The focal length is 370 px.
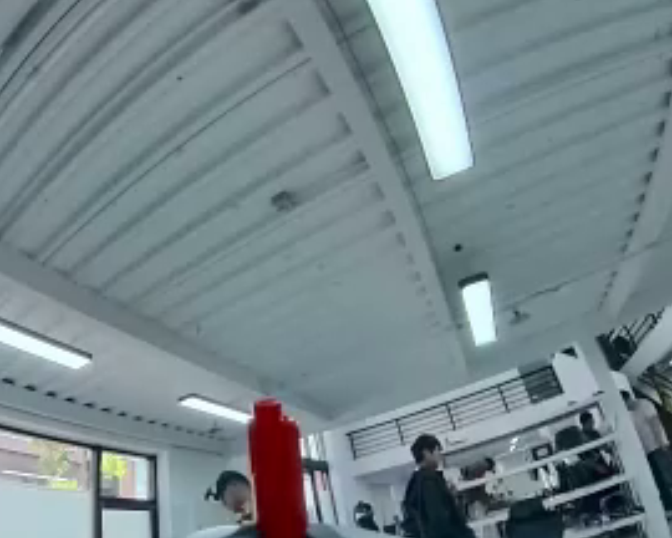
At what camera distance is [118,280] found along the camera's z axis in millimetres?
2105

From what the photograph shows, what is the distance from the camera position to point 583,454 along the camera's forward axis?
3619 mm

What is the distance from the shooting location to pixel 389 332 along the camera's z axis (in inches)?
136.25

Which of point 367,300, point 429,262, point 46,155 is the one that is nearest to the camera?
point 46,155

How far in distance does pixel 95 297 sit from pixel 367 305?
198.1cm

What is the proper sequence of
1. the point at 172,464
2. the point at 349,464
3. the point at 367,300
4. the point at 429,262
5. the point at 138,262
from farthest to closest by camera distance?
1. the point at 349,464
2. the point at 172,464
3. the point at 367,300
4. the point at 429,262
5. the point at 138,262

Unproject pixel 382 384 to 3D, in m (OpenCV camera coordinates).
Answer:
(0.593, 1.416, 4.528)

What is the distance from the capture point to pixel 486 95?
1778 mm

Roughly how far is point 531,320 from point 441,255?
195.9cm

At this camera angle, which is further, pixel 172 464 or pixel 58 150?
pixel 172 464

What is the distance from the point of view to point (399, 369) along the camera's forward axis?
4.228 m

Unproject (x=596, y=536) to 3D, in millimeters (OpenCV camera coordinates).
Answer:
(2971, 2728, 3121)

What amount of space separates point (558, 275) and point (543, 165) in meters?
1.490

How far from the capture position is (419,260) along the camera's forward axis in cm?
236.1

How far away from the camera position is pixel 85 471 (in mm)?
3285

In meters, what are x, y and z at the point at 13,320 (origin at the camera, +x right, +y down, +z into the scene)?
(-2.252, 0.277, 2.069)

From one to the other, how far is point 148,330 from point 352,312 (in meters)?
1.579

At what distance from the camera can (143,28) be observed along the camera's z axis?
119.2cm

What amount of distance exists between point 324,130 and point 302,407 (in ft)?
10.925

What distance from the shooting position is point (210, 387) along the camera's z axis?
3462 mm

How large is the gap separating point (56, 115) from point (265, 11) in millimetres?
936

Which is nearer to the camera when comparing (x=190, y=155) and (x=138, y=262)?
(x=190, y=155)
